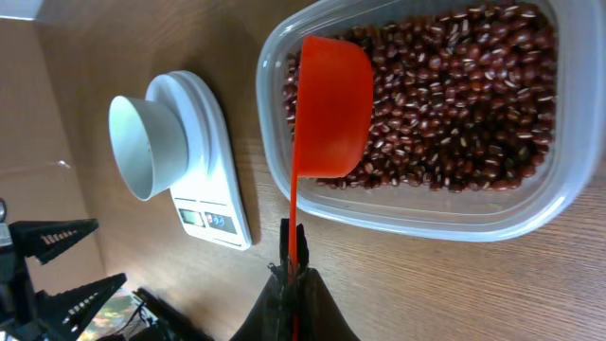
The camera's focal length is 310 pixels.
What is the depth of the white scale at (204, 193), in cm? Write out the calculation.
Actual span ≈ 22.1 cm
Edge pixels: (175, 71), (221, 244)
Span in pixels = √((221 - 175)² + (244 - 71)²) = 179 px
Distance = focal length · actual span / span in pixels = 310 · 22.1 / 179 = 38.3 cm
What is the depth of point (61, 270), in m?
0.979
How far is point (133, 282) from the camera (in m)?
0.824
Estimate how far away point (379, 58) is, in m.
0.164
